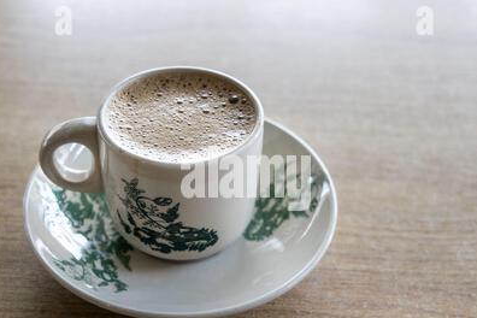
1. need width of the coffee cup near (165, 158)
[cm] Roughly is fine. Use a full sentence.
The physical width of the coffee cup near (165, 158) comes out to 9 centimetres.
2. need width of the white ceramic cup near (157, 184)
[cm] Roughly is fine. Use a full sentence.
The physical width of the white ceramic cup near (157, 184) comes out to 9 centimetres.
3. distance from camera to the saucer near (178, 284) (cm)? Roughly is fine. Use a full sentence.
Along the camera's viewing axis, the saucer near (178, 284) is 45 centimetres out.
